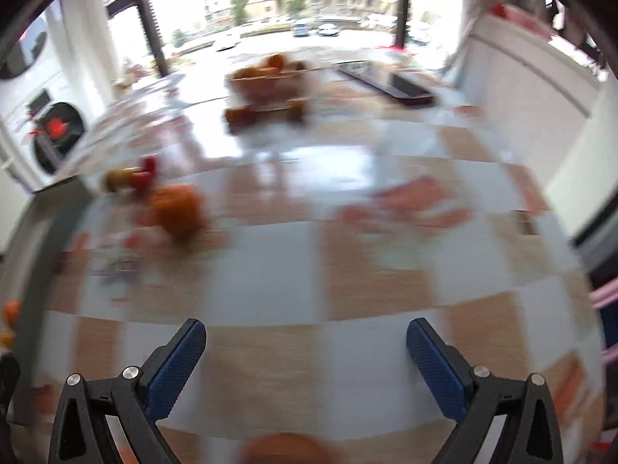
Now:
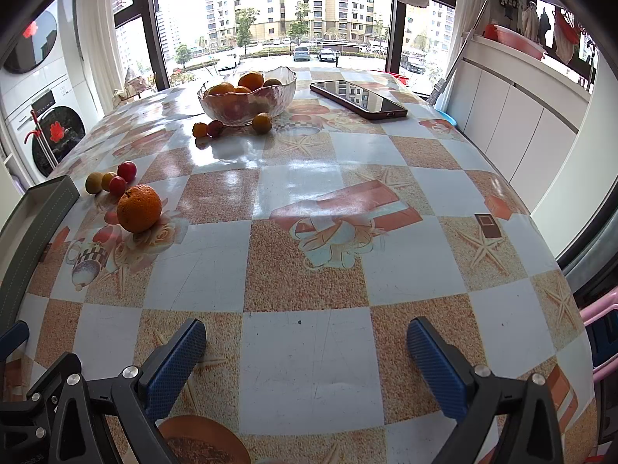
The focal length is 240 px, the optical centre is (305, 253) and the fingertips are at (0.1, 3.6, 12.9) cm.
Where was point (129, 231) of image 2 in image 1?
[171, 236]
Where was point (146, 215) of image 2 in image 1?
[191, 217]
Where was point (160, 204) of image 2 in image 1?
[200, 203]
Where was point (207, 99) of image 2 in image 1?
[234, 83]
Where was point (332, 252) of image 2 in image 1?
[397, 254]
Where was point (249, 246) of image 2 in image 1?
[313, 250]
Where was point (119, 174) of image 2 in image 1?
[140, 170]
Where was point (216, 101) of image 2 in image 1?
[243, 85]
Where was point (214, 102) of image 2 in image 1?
[242, 87]
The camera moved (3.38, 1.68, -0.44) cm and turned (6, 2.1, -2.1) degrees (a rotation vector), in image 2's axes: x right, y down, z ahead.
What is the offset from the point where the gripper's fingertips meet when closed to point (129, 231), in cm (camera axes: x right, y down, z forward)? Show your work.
Same point in image 1: (171, 236)
Lens distortion: too large to triangulate
Depth by eye: about 14.4 cm
Right of the camera: about -13.2 cm
Down from the camera: about -1.6 cm
Offset = (right, down, depth) - fingertips = (-13.2, -1.6, 14.4) - (0.1, 3.6, 12.9) = (-13.3, -5.2, 1.5) cm
Would closing now pinch that exact spot? no
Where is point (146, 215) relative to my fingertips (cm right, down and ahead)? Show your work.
Same point in image 1: (191, 217)
Lens distortion: too large to triangulate
Depth by eye: about 14.2 cm
Right of the camera: about -11.3 cm
Down from the camera: about -2.7 cm
Offset = (right, down, depth) - fingertips = (-11.3, -2.7, 14.2) - (0.1, 3.6, 12.9) = (-11.4, -6.3, 1.3) cm
Would closing now pinch that exact spot? no
